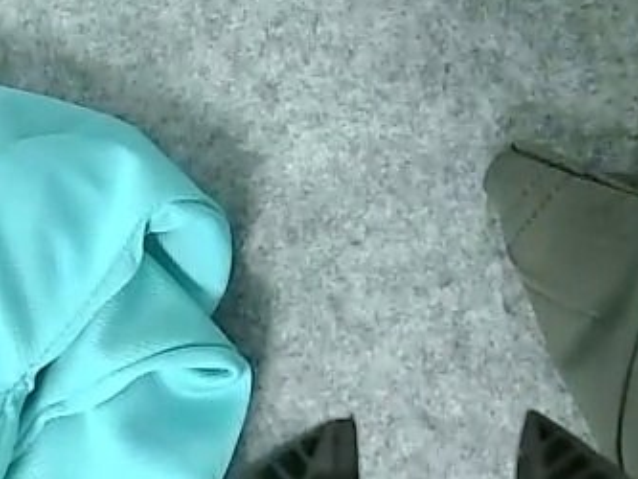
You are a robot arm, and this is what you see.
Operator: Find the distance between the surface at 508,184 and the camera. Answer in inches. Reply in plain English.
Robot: Its depth is about 9.0 inches.
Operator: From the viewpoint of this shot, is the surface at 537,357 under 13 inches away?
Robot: yes
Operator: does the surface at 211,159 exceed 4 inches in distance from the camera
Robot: yes
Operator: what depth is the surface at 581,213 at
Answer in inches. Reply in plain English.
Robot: 8.7 inches.
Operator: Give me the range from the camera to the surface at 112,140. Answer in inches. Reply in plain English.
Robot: Somewhere near 8.7 inches.
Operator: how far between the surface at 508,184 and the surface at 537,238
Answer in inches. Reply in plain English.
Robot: Roughly 0.6 inches in a straight line.
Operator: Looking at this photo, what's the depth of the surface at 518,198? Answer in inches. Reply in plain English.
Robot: 8.9 inches.
